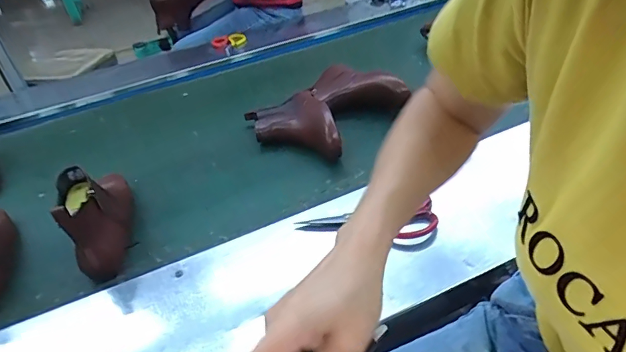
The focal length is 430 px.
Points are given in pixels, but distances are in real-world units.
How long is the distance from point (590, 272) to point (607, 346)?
3.6cm

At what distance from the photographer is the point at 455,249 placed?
1.905ft

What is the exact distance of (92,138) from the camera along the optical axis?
1084mm

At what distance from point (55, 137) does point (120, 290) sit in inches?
26.26

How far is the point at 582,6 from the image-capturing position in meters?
0.205

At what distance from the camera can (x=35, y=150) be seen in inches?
42.75

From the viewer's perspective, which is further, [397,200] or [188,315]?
[188,315]

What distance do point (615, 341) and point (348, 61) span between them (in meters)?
1.231

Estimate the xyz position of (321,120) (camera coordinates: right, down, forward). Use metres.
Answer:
(0.018, -0.118, 0.908)

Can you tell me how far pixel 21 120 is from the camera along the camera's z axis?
1107 millimetres

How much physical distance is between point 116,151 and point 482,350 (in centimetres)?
96.7

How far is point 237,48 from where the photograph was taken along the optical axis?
4.359 ft

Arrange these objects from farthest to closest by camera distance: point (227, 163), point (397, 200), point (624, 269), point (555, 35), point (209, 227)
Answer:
point (227, 163), point (209, 227), point (397, 200), point (555, 35), point (624, 269)

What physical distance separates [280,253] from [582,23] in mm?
484

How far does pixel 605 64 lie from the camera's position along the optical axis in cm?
19.7

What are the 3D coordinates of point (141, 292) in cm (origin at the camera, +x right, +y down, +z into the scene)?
(-24.0, 16.2, 60.0)

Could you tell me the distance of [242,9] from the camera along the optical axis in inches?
56.98

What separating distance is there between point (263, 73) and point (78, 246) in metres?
0.799

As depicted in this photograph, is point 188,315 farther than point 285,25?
No

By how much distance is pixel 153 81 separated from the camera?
1.192 m

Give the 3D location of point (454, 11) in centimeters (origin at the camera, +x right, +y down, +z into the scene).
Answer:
(10.1, -11.9, 30.9)

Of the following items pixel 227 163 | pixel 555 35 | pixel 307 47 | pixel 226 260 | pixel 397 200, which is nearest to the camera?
pixel 555 35

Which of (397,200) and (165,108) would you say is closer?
(397,200)
